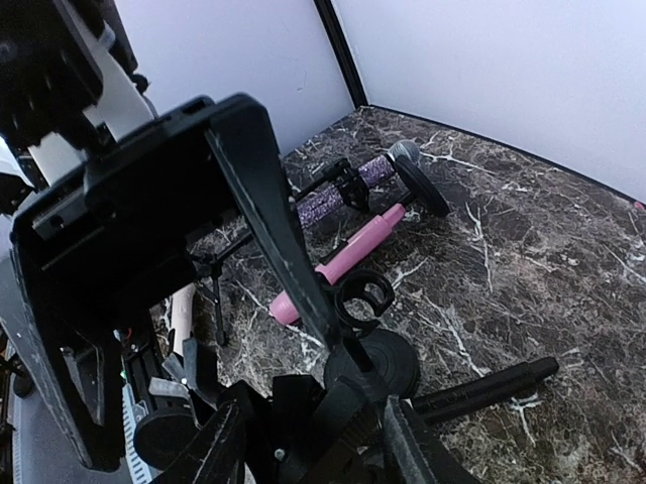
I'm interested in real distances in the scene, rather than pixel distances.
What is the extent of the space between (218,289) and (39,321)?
505 mm

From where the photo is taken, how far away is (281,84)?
2.573 feet

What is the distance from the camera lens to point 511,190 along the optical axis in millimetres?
490

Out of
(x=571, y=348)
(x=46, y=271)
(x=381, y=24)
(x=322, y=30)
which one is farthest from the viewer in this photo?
(x=322, y=30)

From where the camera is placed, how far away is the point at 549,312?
1.127 ft

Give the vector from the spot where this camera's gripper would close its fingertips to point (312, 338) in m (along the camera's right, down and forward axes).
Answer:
(-0.002, 0.075, 0.355)

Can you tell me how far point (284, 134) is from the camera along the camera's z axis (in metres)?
0.852

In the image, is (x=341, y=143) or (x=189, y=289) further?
(x=341, y=143)

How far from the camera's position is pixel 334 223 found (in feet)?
1.940

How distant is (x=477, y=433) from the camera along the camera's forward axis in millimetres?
292

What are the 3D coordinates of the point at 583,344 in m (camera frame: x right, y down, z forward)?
(0.307, 0.115, 0.298)

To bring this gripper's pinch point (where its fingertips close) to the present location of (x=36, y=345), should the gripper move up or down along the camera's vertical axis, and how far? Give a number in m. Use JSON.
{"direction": "up", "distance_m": 0.021}

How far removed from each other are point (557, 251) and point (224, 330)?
1.630ft

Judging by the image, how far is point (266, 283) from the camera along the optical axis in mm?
549

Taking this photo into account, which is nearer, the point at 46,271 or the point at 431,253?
the point at 46,271

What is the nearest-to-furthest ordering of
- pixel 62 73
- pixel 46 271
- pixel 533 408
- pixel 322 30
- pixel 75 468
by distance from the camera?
pixel 62 73
pixel 46 271
pixel 533 408
pixel 75 468
pixel 322 30

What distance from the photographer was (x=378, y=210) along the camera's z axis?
1.883 feet

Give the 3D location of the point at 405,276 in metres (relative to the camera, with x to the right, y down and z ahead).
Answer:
(0.126, 0.047, 0.464)

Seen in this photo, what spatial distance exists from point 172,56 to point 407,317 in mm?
673

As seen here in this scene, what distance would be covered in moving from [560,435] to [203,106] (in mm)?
402

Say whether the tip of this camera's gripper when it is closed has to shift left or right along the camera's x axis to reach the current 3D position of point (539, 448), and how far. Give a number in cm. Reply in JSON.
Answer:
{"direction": "right", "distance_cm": 22.5}

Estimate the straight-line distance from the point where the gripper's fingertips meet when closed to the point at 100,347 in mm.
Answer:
82

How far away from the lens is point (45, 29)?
0.197ft

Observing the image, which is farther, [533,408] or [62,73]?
[533,408]

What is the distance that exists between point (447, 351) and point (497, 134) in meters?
0.453

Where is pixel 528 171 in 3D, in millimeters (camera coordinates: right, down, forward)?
(364, -120, 501)

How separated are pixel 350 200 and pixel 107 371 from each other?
0.480 metres
